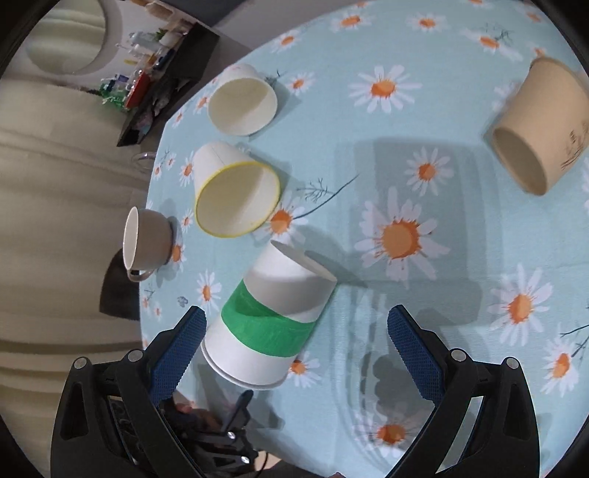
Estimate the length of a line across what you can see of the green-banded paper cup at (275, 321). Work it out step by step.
Physical size ~ 5.9 cm
Opposite edges: (230, 296), (307, 339)
Size in the image = sqrt((307 - 230)**2 + (339 - 296)**2) = 88 px
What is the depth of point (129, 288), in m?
0.573
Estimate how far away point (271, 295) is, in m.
0.130
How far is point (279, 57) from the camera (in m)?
0.238
